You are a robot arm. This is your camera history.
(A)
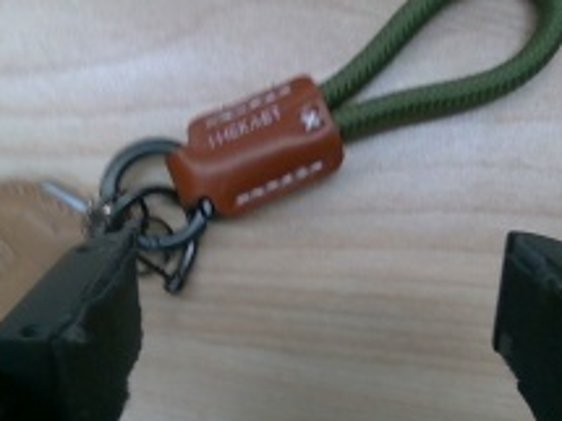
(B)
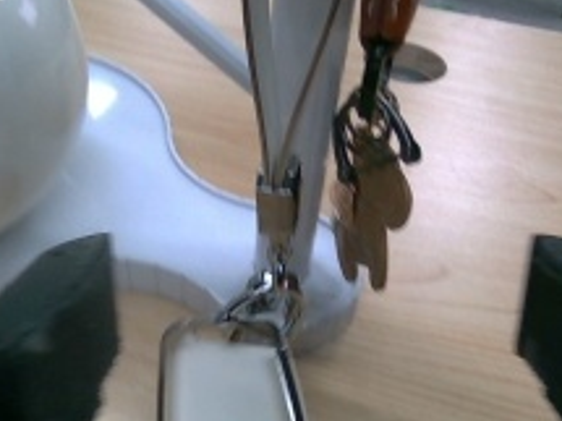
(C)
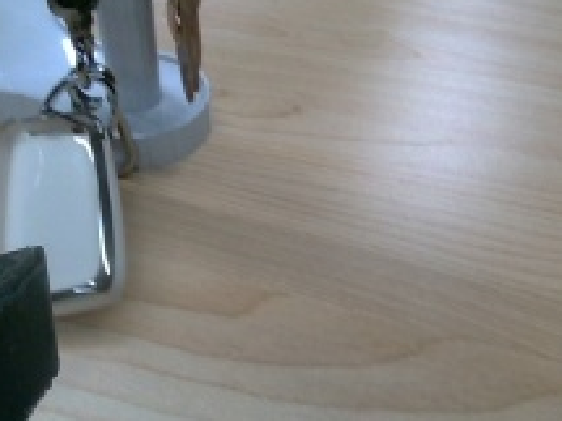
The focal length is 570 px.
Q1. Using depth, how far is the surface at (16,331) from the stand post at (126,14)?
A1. 14.3 cm.

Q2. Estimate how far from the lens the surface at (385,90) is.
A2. 26.2 cm.

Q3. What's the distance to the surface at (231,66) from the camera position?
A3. 26.7 cm.

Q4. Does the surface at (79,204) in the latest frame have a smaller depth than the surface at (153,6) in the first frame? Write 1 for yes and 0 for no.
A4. 0

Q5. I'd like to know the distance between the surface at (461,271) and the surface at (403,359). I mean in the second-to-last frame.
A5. 5.2 cm.

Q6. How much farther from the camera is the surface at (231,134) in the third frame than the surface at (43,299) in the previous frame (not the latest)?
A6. 16.0 cm.

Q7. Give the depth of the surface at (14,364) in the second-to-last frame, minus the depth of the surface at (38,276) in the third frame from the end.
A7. -7.4 cm.

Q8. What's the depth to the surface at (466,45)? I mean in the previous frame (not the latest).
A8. 36.9 cm.

